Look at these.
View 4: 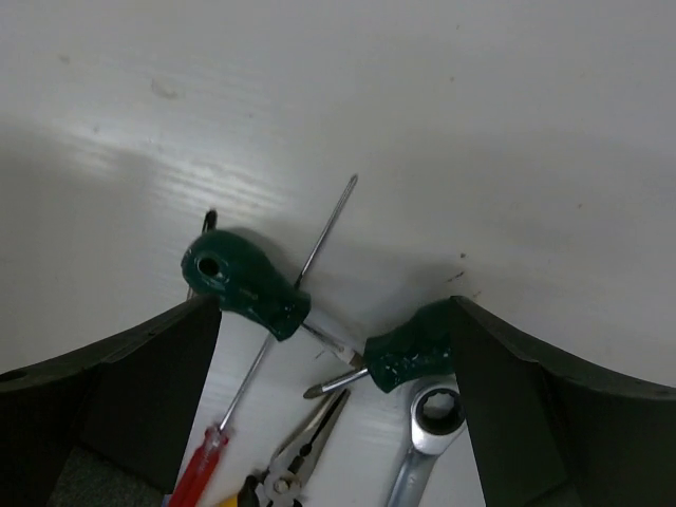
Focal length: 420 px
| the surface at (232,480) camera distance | 8.8 inches |
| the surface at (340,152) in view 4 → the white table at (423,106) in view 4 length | 1.8 inches |
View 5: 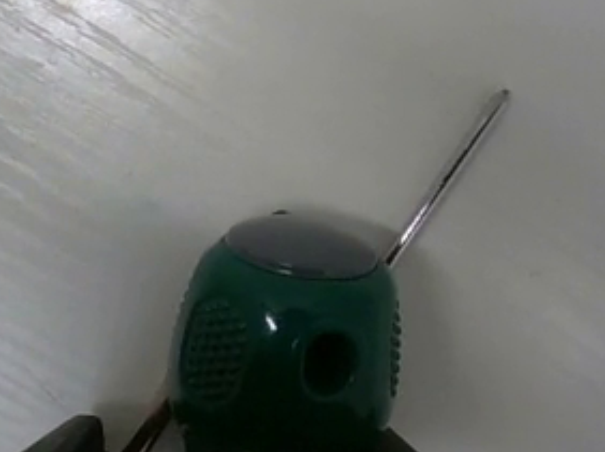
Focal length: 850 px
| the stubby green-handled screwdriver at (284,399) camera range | 4.7 inches |
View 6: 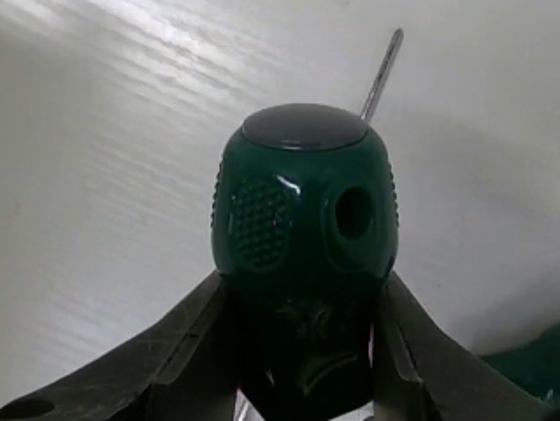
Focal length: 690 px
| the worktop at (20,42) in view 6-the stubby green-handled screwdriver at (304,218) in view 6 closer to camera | the stubby green-handled screwdriver |
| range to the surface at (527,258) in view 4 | 8.3 inches |
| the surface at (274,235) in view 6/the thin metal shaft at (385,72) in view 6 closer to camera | the surface at (274,235) in view 6 |
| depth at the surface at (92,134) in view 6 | 9.0 inches |
